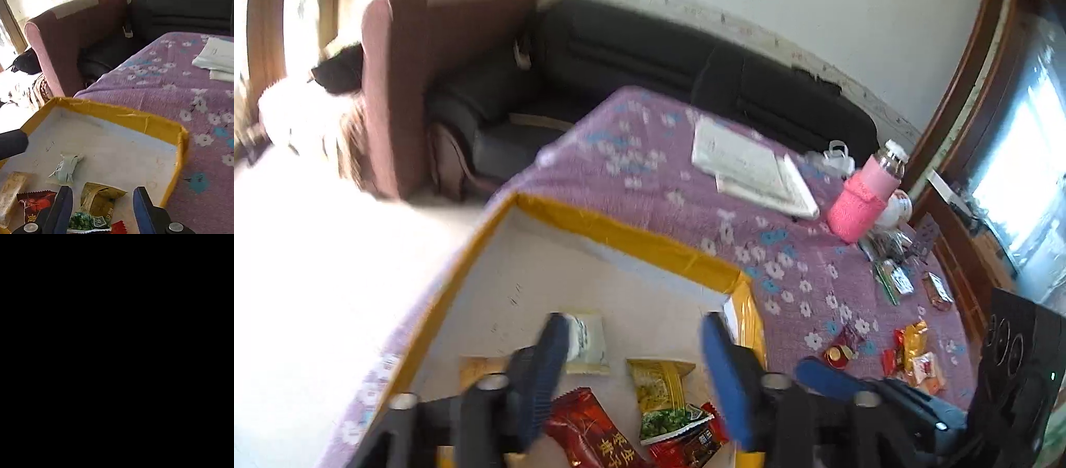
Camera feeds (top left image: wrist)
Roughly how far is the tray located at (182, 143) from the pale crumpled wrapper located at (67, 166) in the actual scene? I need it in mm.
around 140 millimeters

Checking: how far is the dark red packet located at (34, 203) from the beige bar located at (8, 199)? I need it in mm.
around 50 millimeters

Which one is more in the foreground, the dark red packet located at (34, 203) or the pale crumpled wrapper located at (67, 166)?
the dark red packet

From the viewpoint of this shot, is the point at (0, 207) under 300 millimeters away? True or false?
true

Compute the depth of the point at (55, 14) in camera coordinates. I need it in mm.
around 1113 millimeters

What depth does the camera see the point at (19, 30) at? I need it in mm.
around 2866 millimeters

